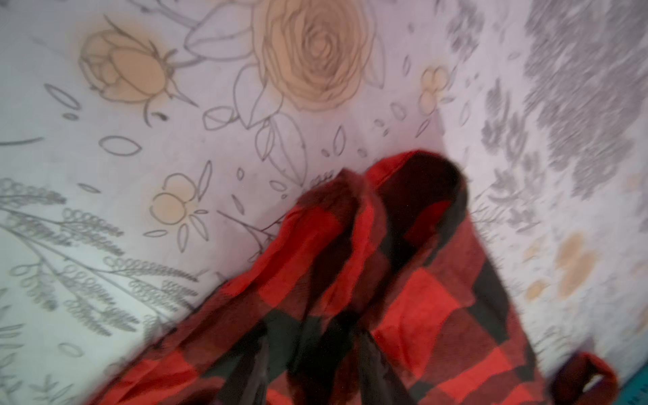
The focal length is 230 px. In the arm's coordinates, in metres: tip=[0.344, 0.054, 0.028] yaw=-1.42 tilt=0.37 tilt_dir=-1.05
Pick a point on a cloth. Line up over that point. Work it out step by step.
Cloth: pixel (370, 313)
Spot straight below the gripper: (313, 343)
Gap right in the image ≈ 0.020 m
Gap up in the image ≈ 0.015 m
Image right, in the arm's axes = (cos(yaw), sin(yaw)) = (cos(-1.42), sin(-1.42)) = (0.150, -0.989)
Image up, in the arm's axes = (-sin(yaw), cos(yaw)) = (0.989, 0.150)
Move = gap right · image right + gap up · image up = 0.020 · (0.150, -0.989) + 0.015 · (0.989, 0.150) = (0.018, -0.018) m
New position = tip + move = (0.344, 0.054) + (0.018, -0.018) = (0.362, 0.036) m
Distance to move = √(0.018² + (-0.018)²) = 0.025 m
Lined up to begin with (within 0.02 m)? 0.025 ≥ 0.02, so no
